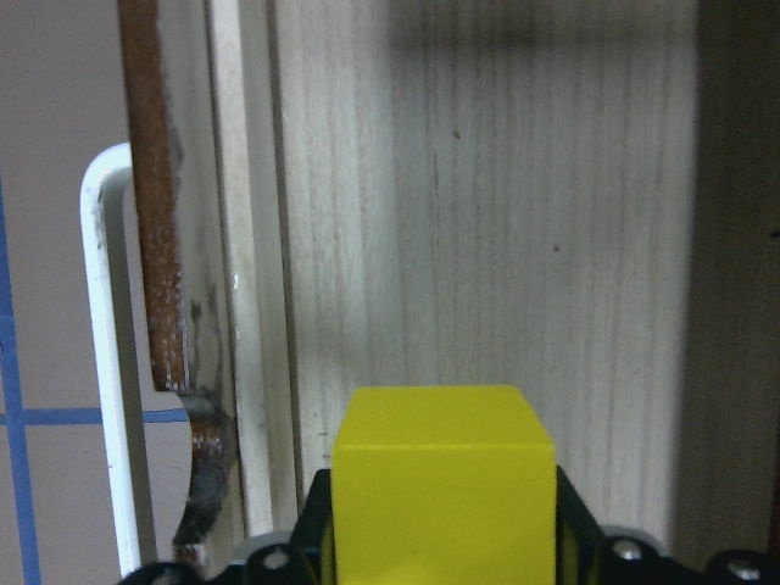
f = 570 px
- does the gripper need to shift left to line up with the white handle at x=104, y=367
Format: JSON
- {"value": true}
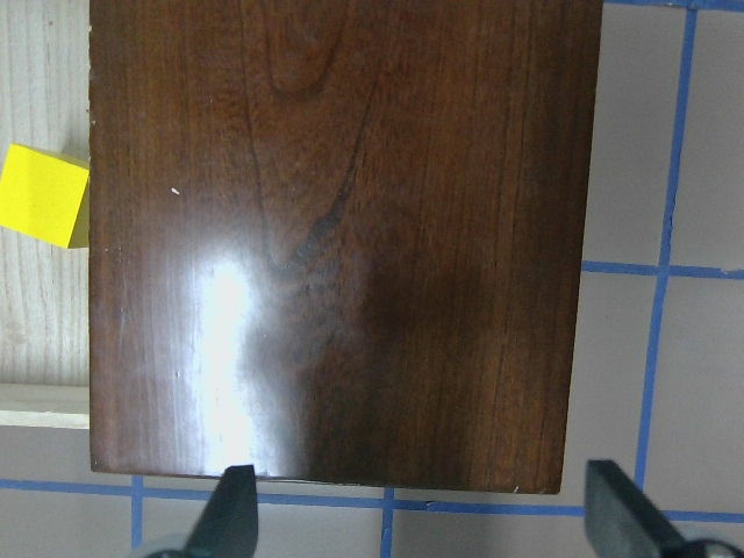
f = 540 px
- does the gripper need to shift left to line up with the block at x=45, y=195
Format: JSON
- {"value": true}
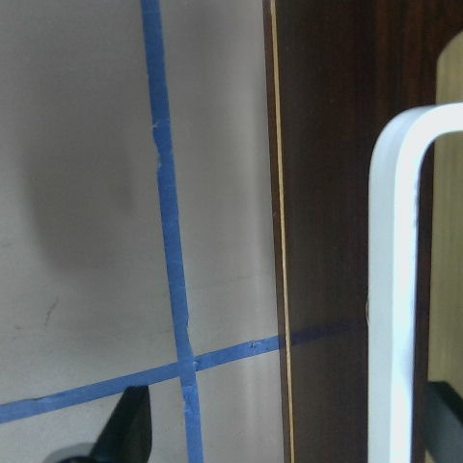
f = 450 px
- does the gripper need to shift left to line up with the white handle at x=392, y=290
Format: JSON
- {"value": false}
